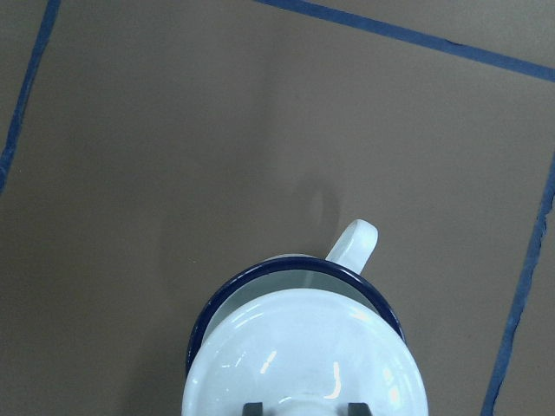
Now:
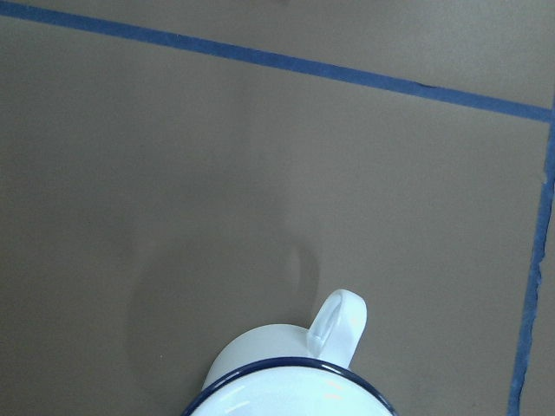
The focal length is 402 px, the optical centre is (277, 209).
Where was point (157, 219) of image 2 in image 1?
[201, 146]
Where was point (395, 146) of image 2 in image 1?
[420, 97]
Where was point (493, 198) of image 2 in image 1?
[508, 152]
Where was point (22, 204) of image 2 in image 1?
[88, 125]
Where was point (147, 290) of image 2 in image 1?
[189, 207]
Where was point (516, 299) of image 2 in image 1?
[520, 246]
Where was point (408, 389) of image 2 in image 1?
[412, 316]
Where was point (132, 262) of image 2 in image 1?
[177, 182]
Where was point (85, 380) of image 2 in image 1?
[131, 279]
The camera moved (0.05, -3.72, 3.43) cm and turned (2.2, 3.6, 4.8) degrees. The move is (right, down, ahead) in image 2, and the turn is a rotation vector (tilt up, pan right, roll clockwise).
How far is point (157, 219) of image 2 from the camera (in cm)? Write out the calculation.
Same point in image 1: (201, 146)
Lens distortion: small
Corrected for the turn = (201, 146) rotated by (-2.2, -3.6, -4.8) degrees = (171, 169)
Shift in y = 169 - 219 = -50 px
Pixels from centre = 169 - 209 = -40 px
Depth = (focal length × move down - pixels from centre × move ahead) / shift = (402 × (-3.72) - (-40) × 3.43) / (-50) = (-1495.44 - (-137.2)) / (-50) = -1358.24 / (-50) = 27.2 cm
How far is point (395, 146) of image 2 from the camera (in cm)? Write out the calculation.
Same point in image 1: (420, 97)
Lens distortion: small
Corrected for the turn = (420, 97) rotated by (-2.2, -3.6, -4.8) degrees = (382, 105)
Shift in y = 105 - 146 = -41 px
Pixels from centre = 105 - 209 = -104 px
Depth = (focal length × move down - pixels from centre × move ahead) / shift = (402 × (-3.72) - (-104) × 3.43) / (-41) = (-1495.44 - (-356.72)) / (-41) = -1138.72 / (-41) = 27.8 cm
